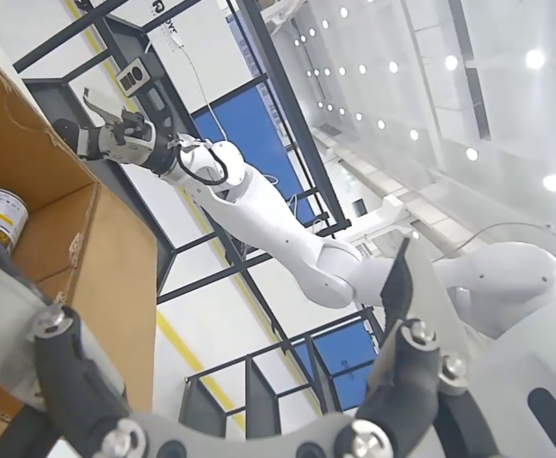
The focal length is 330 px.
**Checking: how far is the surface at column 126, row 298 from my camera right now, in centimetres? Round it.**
36

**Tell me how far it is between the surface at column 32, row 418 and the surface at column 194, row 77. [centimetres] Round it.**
306

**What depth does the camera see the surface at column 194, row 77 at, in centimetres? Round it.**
274

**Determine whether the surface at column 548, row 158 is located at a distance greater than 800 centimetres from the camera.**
no

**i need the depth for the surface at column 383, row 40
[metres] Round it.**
5.20

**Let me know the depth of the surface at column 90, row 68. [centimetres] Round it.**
106

